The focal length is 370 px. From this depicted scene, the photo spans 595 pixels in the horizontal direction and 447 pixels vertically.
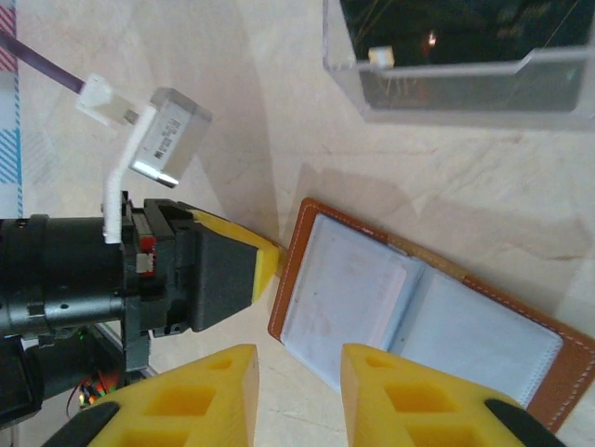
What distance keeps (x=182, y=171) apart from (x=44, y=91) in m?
0.413

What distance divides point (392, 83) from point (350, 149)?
1.92 inches

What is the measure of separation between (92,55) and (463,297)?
41.2cm

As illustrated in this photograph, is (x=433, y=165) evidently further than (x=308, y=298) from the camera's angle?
No

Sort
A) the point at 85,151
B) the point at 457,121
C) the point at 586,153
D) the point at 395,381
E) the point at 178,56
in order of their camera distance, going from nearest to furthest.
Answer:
the point at 395,381 < the point at 586,153 < the point at 457,121 < the point at 178,56 < the point at 85,151

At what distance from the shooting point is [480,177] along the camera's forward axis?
169 millimetres

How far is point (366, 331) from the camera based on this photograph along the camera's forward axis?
0.661 feet

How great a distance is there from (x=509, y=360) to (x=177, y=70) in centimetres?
29.9

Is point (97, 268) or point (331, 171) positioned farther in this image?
point (331, 171)

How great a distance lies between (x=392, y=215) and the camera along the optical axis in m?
0.198

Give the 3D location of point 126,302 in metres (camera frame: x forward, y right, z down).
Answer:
(0.161, -0.074, 0.034)

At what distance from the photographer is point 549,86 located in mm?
137

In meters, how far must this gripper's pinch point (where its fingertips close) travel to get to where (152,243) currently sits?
0.105

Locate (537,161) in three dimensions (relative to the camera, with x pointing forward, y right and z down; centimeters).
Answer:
(15.5, 10.5, -2.7)

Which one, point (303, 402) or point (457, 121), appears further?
point (303, 402)

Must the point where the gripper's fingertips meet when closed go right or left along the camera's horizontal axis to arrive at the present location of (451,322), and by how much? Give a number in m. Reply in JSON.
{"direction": "right", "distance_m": 0.076}

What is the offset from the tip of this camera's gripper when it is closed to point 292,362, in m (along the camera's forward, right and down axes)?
(0.162, -0.002, 0.061)

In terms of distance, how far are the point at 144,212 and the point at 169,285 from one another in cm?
4.9

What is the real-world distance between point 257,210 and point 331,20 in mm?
127

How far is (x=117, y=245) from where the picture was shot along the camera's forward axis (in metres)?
0.180

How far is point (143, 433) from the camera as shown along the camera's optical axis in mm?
57

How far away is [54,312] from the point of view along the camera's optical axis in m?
0.168

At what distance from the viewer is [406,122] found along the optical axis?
187mm

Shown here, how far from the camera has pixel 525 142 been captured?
0.157 meters

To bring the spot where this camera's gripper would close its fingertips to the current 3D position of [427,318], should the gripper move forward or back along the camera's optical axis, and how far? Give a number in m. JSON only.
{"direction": "forward", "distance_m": 0.090}

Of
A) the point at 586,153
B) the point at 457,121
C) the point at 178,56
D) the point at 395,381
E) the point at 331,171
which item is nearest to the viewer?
the point at 395,381

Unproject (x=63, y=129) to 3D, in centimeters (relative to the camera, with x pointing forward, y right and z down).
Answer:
(44.2, -28.0, -11.6)
